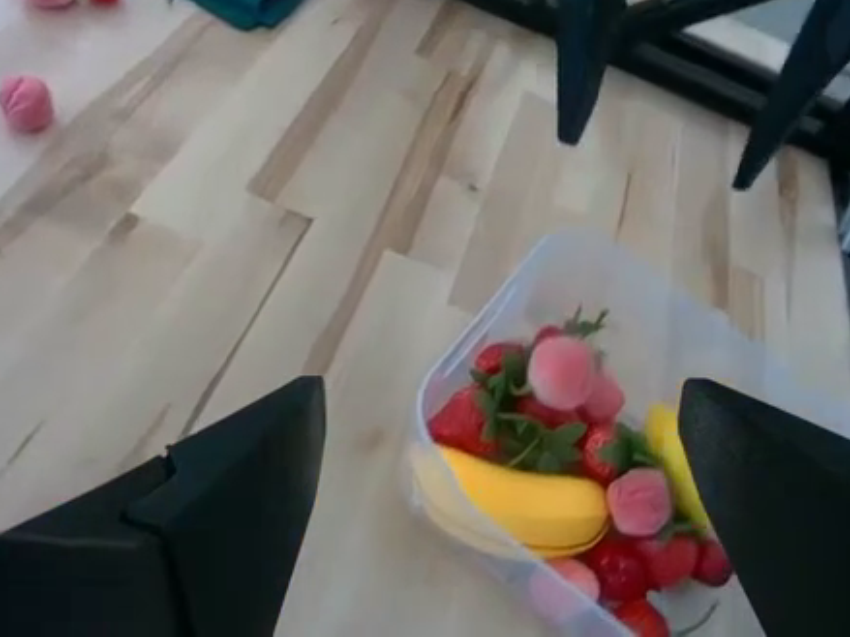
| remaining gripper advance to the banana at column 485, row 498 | 12 centimetres. |
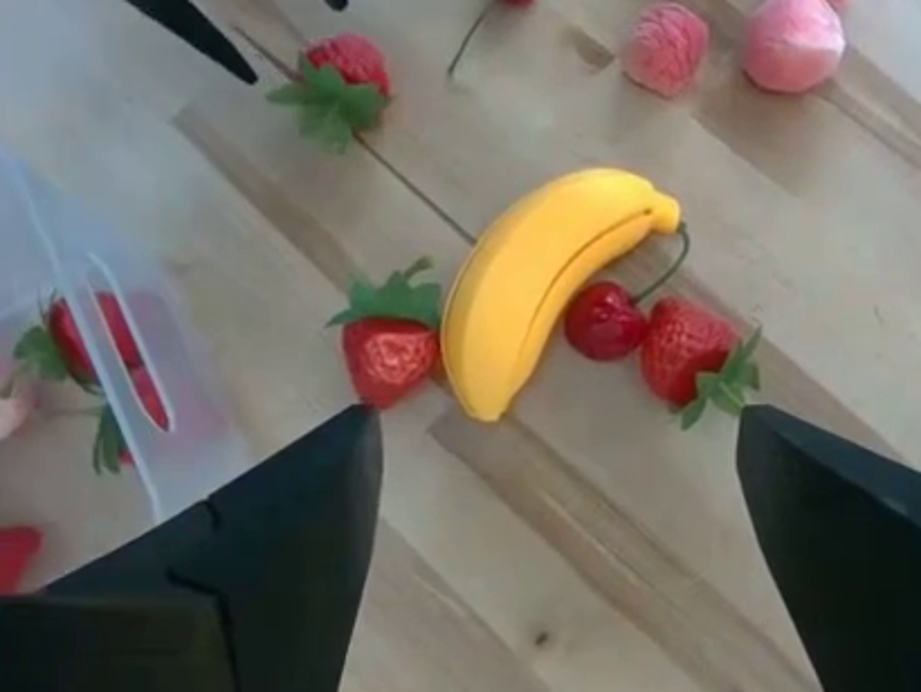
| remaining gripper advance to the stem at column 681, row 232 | 15 centimetres. |
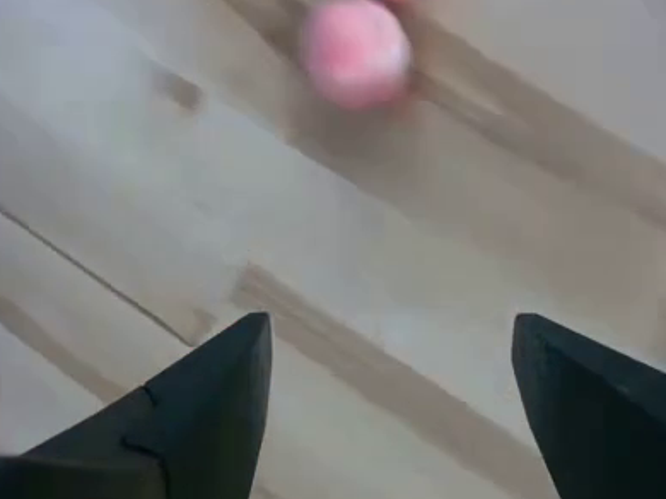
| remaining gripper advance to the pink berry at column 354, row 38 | 7 centimetres. |
